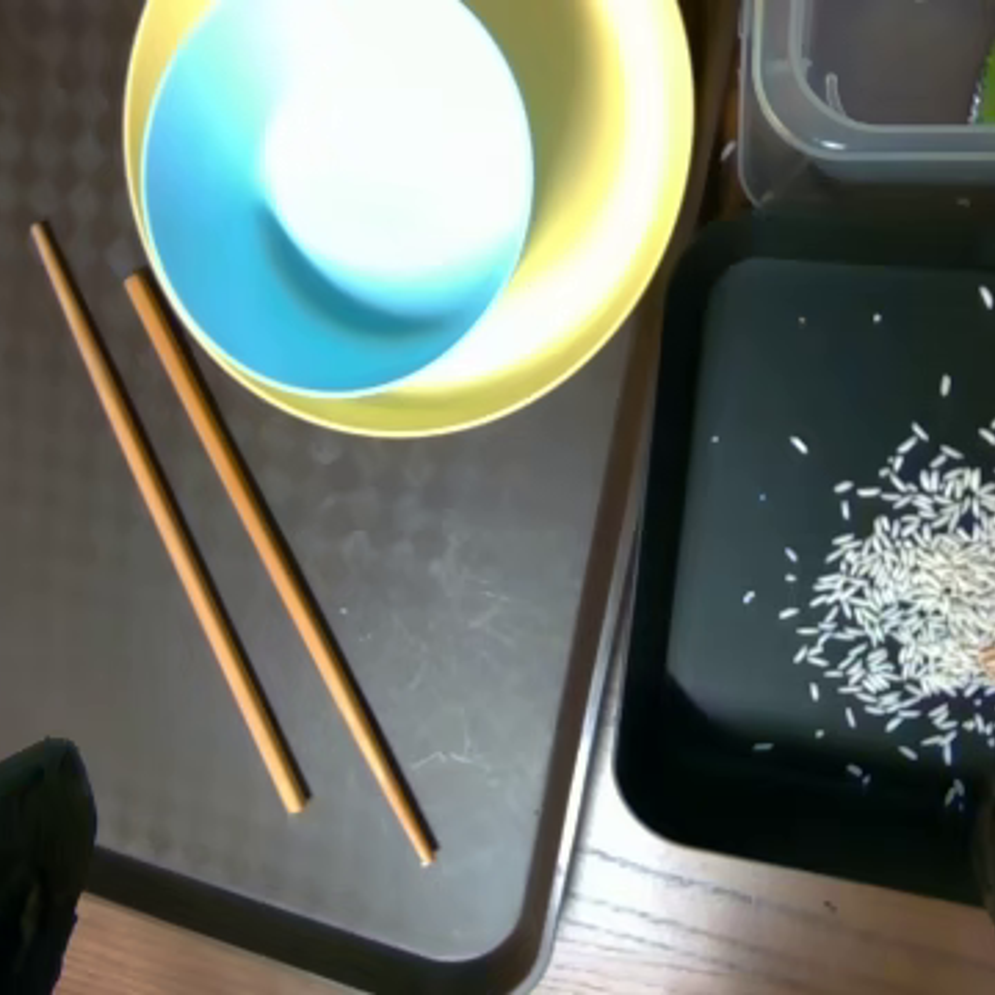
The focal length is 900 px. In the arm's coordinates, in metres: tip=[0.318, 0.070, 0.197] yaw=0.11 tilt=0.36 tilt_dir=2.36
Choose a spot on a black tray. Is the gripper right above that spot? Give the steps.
Black tray: at (786, 368)
Spot straight below the gripper: (670, 509)
Gap right in the image ≈ 0.034 m
Gap up in the image ≈ 0.046 m
Image right, in the arm's axes = (cos(yaw), sin(yaw)) = (cos(0.11), sin(0.11)) = (0.994, 0.110)
Image up, in the arm's axes = (-sin(yaw), cos(yaw)) = (-0.110, 0.994)
Move = gap right × image right + gap up × image up = 0.034 × (0.994, 0.110) + 0.046 × (-0.110, 0.994) = (0.029, 0.049) m
Goal = tip + move = (0.318, 0.070) + (0.029, 0.049) = (0.347, 0.119) m
Distance to move = √(0.029² + 0.049²) = 0.057 m
Lined up (within 0.02 m)? 0.057 ≥ 0.02, so no
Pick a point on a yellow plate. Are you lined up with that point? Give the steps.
Yellow plate: at (595, 51)
Spot straight below the gripper: (670, 509)
Gap right in the image ≈ -0.026 m
Gap up in the image ≈ 0.140 m
Image right, in the arm's axes = (cos(yaw), sin(yaw)) = (cos(0.11), sin(0.11)) = (0.994, 0.110)
Image up, in the arm's axes = (-sin(yaw), cos(yaw)) = (-0.110, 0.994)
Move = gap right × image right + gap up × image up = -0.026 × (0.994, 0.110) + 0.140 × (-0.110, 0.994) = (-0.041, 0.136) m
Goal = tip + move = (0.318, 0.070) + (-0.041, 0.136) = (0.277, 0.206) m
Distance to move = √((-0.041)² + 0.136²) = 0.142 m
Lined up (within 0.02 m)? 0.142 ≥ 0.02, so no
